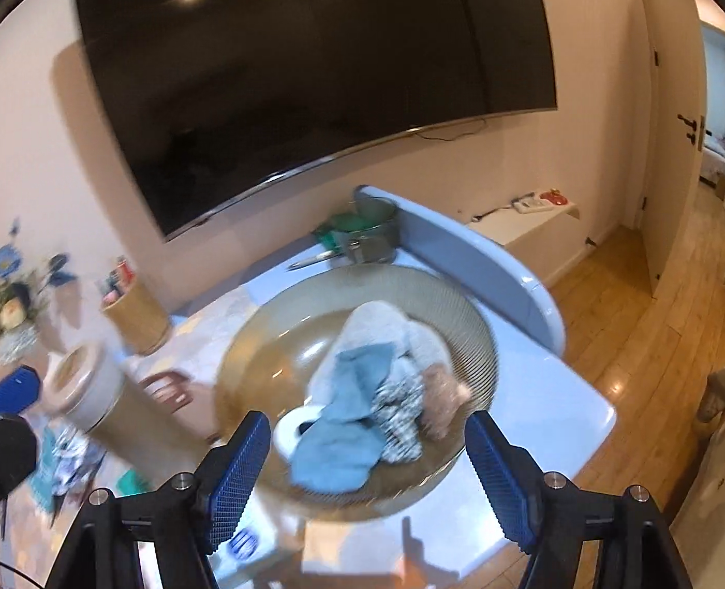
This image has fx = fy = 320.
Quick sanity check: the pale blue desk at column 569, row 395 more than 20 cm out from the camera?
Yep

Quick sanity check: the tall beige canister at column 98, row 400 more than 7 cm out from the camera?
Yep

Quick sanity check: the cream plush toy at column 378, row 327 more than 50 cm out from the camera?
Nope

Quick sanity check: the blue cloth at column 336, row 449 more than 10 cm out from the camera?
Yep

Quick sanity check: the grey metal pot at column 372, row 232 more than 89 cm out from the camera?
Nope

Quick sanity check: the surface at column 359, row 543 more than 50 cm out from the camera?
Nope

